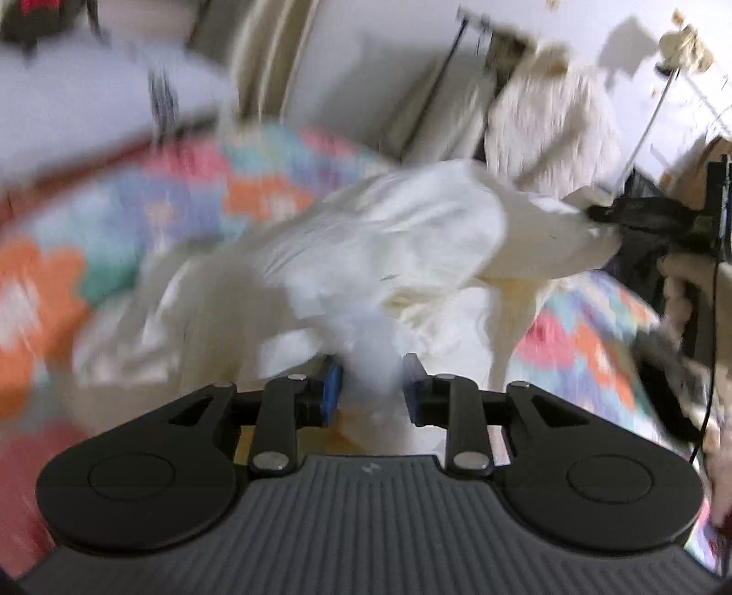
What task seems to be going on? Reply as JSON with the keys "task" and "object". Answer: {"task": "handling or folding cloth on a bed", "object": "white cloth"}
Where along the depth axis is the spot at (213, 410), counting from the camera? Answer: 7.8cm
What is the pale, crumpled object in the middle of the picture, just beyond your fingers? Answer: It is a piece of white or cream cloth, possibly a garment.
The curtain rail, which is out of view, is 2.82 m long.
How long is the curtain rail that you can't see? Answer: 2.82 m long
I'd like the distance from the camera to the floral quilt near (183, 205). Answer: 36.3cm
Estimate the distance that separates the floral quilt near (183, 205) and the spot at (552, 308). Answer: 56.5cm
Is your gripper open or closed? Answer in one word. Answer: Open
